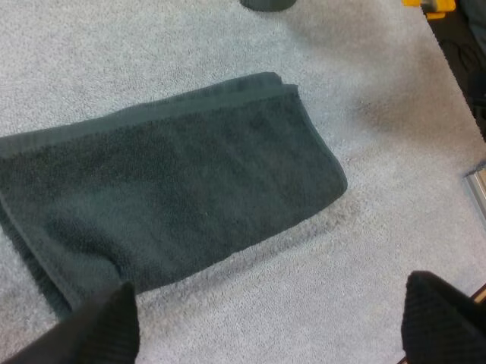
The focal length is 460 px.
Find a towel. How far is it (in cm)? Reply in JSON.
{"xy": [146, 193], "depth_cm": 36.3}
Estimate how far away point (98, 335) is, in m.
0.08
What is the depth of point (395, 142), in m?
0.52
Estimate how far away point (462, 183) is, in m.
0.57
